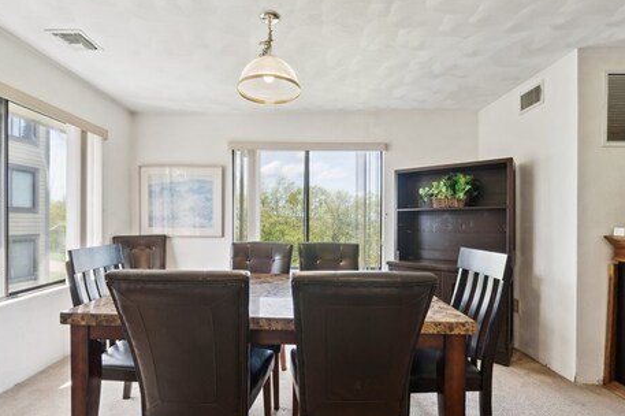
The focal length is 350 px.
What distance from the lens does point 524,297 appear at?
312 cm

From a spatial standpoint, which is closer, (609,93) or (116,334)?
(116,334)

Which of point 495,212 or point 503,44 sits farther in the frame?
point 495,212

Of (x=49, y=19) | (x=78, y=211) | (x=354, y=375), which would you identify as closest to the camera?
(x=354, y=375)

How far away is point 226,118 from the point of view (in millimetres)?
3966

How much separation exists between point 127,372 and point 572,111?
329cm

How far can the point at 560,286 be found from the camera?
2.74m

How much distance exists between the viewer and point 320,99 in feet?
11.7

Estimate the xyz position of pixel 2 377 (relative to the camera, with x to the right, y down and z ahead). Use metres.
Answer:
(-2.05, 1.11, 2.19)

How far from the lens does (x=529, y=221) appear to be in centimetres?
312

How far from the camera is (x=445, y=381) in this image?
1.47 m

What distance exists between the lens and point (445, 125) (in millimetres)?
3996

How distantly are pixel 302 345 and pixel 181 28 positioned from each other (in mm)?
2056

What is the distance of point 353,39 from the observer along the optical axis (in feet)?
7.81

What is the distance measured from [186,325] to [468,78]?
9.91ft

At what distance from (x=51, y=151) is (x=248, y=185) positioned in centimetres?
186

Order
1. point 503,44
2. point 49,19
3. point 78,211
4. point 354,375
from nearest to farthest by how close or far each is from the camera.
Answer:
point 354,375
point 49,19
point 503,44
point 78,211

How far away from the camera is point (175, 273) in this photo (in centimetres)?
114

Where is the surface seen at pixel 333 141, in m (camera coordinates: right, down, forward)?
(0.22, -0.74, 3.97)

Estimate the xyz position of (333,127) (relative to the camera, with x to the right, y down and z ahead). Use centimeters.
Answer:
(22, -90, 399)

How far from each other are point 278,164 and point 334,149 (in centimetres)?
66

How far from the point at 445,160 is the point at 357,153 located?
97 centimetres
